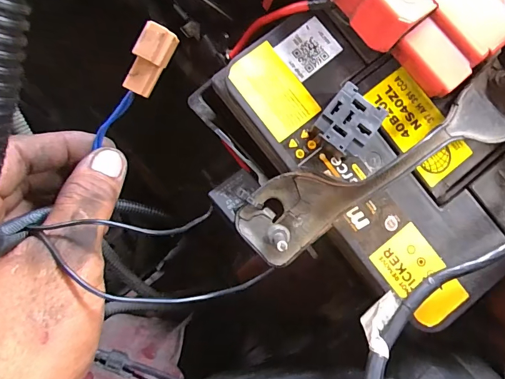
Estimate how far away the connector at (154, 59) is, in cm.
18.5
